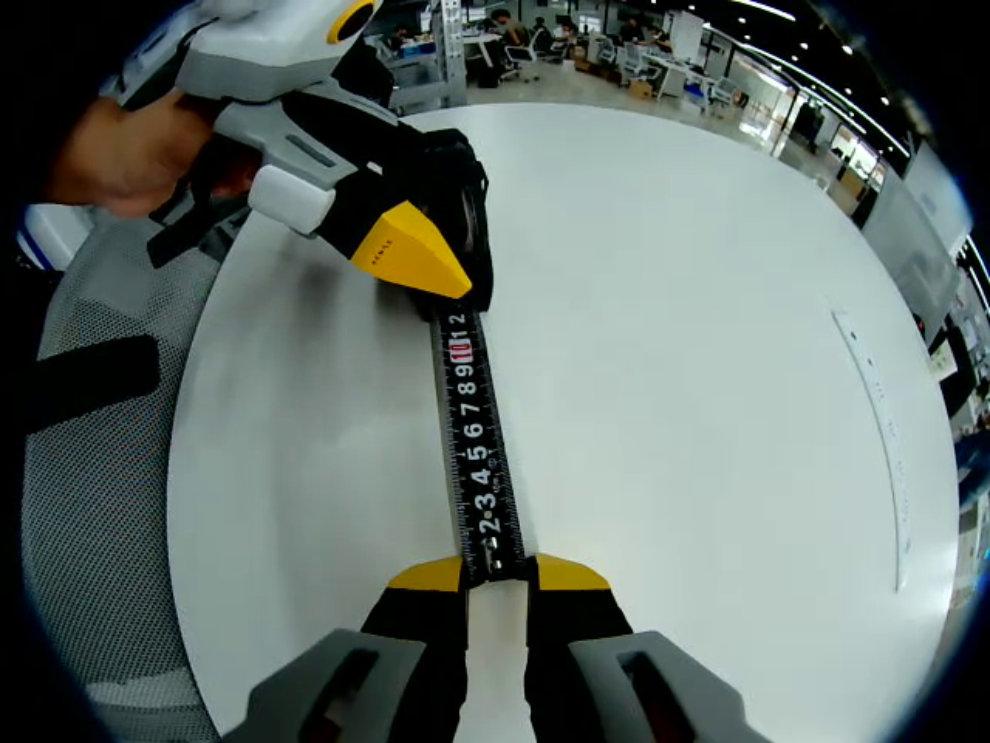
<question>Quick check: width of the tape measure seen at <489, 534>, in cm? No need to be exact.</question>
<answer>2 cm</answer>
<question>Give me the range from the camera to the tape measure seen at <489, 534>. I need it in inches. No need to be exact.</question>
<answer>4 in</answer>
